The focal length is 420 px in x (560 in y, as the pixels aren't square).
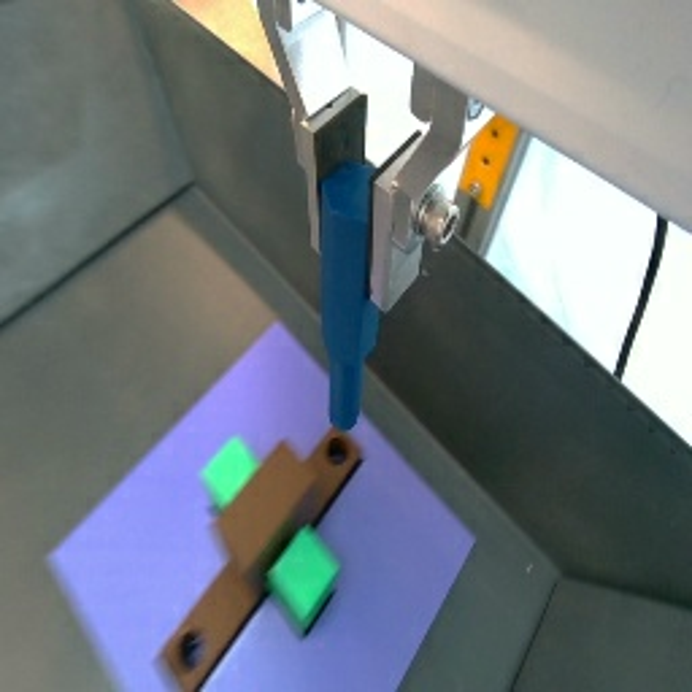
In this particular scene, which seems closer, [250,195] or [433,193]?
[433,193]

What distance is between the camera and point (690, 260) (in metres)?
0.423

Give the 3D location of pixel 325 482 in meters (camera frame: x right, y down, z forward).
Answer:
(-0.010, 0.082, 0.337)

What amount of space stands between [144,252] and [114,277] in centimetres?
4.0

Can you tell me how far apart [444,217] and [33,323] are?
48.9 cm

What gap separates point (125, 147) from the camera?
504mm

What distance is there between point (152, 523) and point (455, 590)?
0.258m

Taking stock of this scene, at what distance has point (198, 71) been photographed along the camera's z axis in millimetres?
465

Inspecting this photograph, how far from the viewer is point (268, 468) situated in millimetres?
266

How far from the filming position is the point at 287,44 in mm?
116

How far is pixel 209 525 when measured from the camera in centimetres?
32.5

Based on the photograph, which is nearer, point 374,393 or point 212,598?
point 212,598

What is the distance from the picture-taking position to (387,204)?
0.112 metres

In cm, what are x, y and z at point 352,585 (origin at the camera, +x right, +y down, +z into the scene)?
(1.1, 13.5, 31.5)

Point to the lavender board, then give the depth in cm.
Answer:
(152, 552), 31.3 cm

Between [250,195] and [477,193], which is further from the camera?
[250,195]

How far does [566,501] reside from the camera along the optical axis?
357 mm

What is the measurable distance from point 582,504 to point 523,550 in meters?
0.068
